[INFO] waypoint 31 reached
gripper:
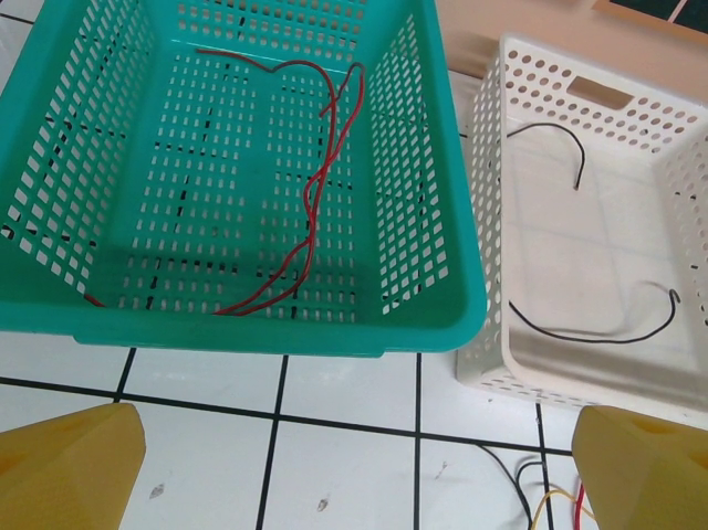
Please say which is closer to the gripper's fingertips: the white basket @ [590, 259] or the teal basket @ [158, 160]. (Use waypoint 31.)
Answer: the teal basket
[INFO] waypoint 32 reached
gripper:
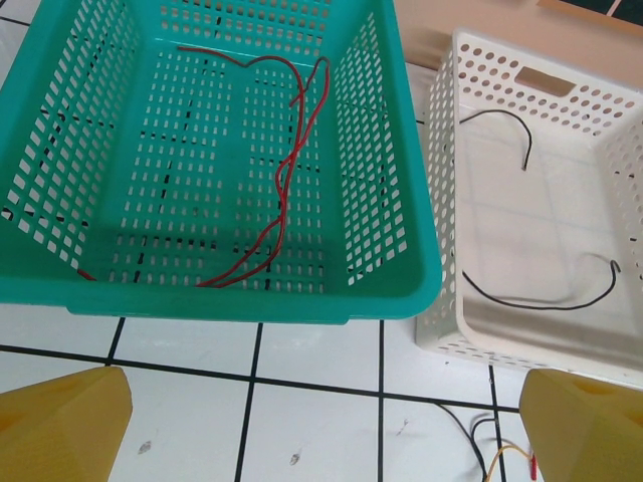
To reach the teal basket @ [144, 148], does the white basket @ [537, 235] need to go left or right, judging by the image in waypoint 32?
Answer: left
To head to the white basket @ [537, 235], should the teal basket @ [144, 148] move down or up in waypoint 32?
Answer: down
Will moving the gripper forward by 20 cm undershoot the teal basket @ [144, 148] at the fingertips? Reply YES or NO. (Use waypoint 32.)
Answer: YES
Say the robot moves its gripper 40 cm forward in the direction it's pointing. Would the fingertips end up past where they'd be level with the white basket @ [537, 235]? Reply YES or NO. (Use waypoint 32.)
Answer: YES
